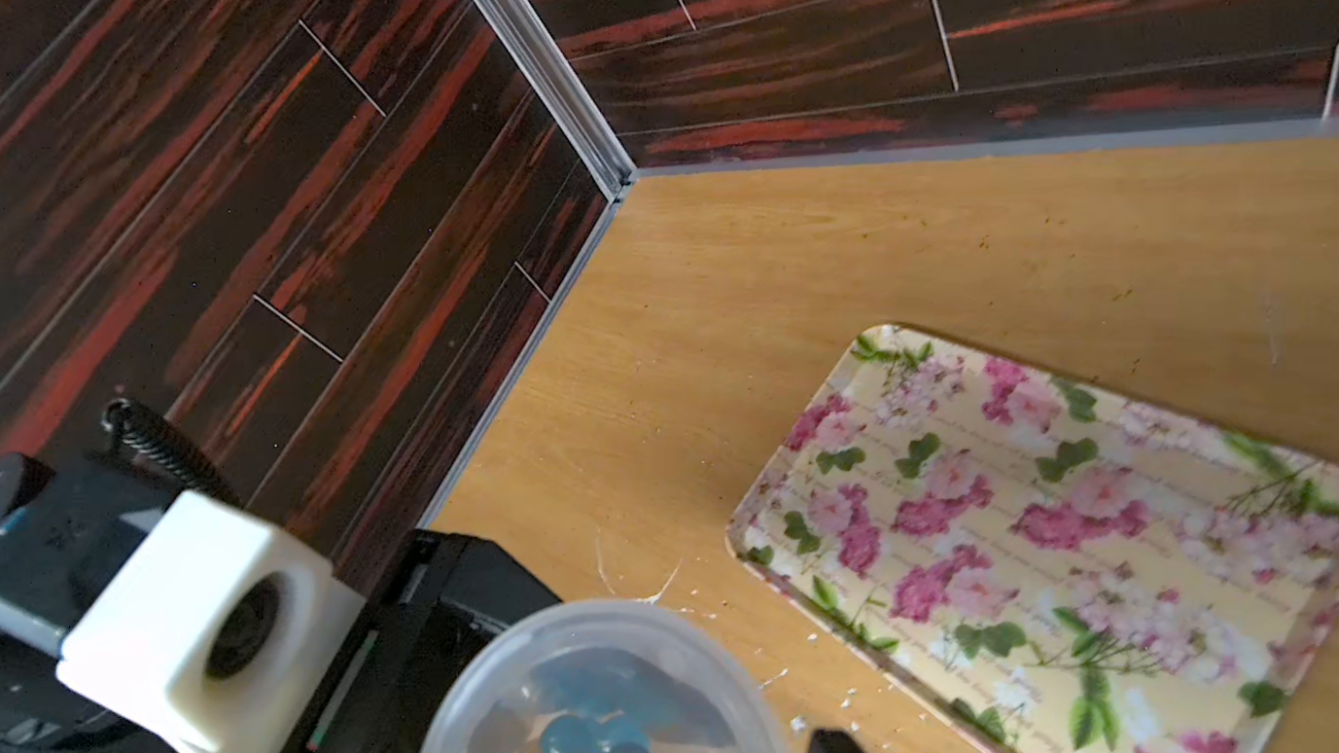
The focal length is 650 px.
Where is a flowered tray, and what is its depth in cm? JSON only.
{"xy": [1087, 566], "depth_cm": 37.5}
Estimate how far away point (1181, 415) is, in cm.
38.8
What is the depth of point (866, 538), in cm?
45.5
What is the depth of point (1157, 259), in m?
0.44
